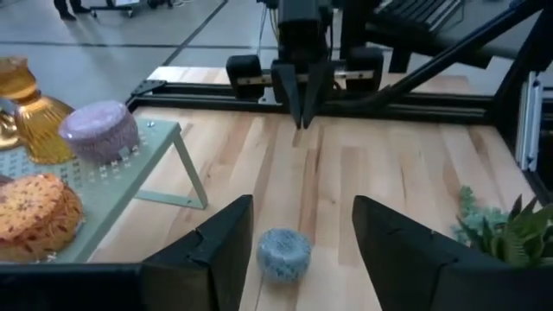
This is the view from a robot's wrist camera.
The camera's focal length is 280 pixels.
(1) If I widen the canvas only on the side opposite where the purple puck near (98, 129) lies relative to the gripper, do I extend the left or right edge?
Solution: Right.
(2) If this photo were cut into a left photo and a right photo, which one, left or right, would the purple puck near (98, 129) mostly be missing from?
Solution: Right.
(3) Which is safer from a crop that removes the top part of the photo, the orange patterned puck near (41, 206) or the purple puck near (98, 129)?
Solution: The orange patterned puck.
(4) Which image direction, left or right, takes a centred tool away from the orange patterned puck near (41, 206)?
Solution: Right.
